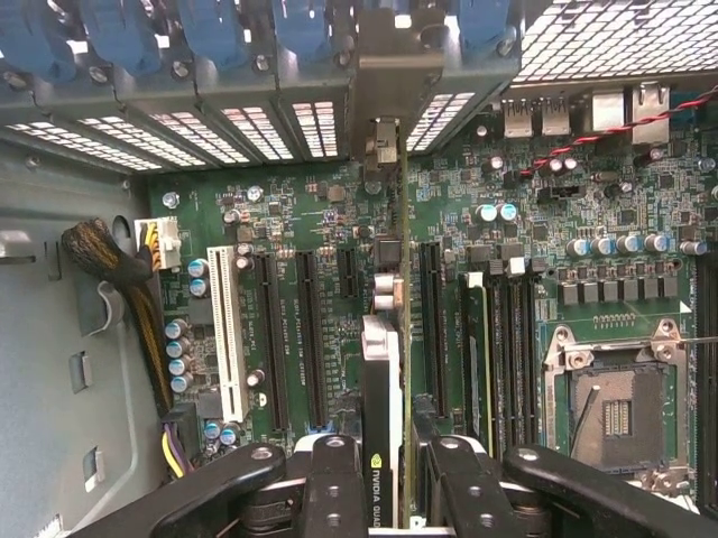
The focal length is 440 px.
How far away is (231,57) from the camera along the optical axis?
10.4cm

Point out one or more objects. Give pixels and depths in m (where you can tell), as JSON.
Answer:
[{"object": "gpu", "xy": [379, 358]}, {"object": "motherboard", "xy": [320, 220], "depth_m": 0.222}]

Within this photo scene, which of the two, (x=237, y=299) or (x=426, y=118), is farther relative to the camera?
(x=237, y=299)

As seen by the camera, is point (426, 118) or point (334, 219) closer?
point (426, 118)

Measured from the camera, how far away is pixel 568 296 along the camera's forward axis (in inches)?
8.78

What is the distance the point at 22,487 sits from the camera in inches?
5.28

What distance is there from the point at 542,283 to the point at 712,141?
0.113 metres

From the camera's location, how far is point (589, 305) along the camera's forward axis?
0.228 meters

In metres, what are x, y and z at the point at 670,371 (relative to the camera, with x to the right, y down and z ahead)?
(0.166, 0.052, 0.232)

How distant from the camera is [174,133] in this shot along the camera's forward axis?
0.146 meters

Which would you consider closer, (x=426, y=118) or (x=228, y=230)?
(x=426, y=118)

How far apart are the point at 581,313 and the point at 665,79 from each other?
0.370ft

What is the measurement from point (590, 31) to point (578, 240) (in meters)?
0.109

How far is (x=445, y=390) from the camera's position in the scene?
8.87 inches

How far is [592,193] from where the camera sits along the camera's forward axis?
0.224m

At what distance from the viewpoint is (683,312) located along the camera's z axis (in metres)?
0.229

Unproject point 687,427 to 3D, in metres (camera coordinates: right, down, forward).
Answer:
(0.177, 0.082, 0.234)

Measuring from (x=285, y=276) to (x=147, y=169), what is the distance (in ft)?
0.266
